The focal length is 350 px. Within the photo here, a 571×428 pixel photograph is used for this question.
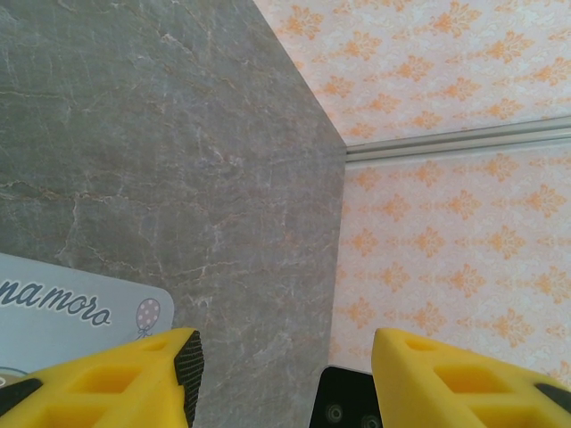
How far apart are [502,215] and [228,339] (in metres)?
0.527

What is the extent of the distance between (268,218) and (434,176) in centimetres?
41.2

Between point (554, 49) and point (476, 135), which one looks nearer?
point (554, 49)

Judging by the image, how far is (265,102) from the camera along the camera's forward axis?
45.6 centimetres

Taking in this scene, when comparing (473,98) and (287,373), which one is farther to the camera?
(473,98)

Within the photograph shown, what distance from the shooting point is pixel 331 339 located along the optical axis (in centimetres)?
68.3

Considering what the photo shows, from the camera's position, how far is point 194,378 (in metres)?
0.089

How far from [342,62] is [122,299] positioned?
0.499m

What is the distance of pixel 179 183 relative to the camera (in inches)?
12.53

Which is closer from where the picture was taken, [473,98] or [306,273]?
[306,273]

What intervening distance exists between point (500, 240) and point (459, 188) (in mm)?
120

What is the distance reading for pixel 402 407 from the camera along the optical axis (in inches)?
2.83

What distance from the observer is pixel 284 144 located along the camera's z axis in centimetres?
49.6

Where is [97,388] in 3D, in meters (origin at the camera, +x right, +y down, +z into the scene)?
(-0.037, 0.035, 0.071)

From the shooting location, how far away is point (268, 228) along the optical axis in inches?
17.74

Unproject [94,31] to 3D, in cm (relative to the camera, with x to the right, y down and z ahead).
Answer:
(-13.5, -13.2, 25.0)

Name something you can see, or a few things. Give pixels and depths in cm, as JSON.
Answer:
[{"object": "black block", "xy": [352, 401], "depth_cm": 16.3}]

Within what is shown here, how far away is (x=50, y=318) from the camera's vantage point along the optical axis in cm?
14.7
